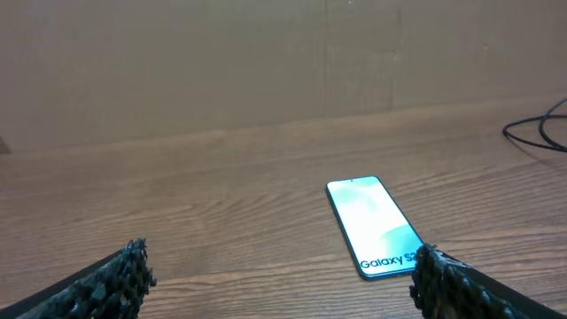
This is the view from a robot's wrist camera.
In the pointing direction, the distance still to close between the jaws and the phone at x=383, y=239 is 0.17 m.
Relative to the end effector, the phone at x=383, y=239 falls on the right.
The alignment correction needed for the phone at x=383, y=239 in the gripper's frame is 0.11 m right and 0.14 m down.
